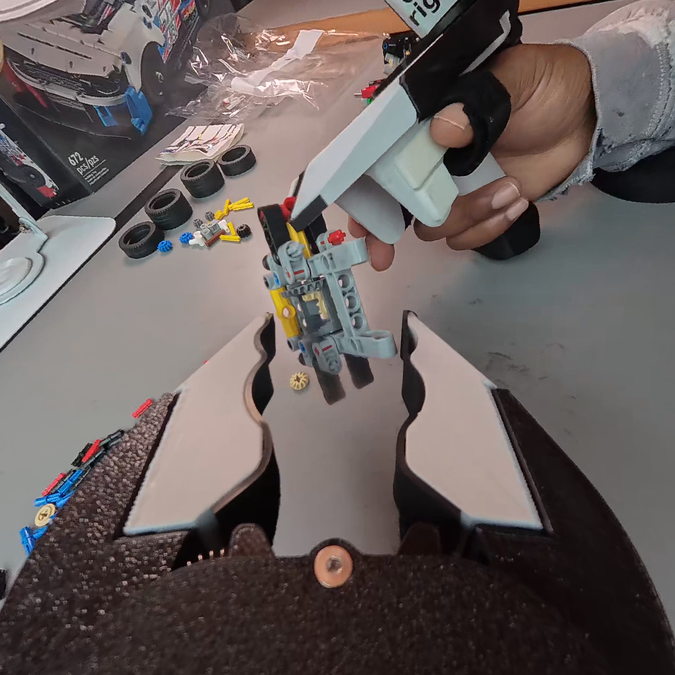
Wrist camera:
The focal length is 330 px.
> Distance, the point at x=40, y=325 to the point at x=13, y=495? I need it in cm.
Approximately 17.2 cm.
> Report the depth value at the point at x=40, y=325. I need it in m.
Estimated at 0.332 m.
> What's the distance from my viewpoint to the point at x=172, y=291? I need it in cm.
The point at x=172, y=291 sits about 31.2 cm away.
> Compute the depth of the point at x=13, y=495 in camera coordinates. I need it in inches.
Roughly 8.9 in.
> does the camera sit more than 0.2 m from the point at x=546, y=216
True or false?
True
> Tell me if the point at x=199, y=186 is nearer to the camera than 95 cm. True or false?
True
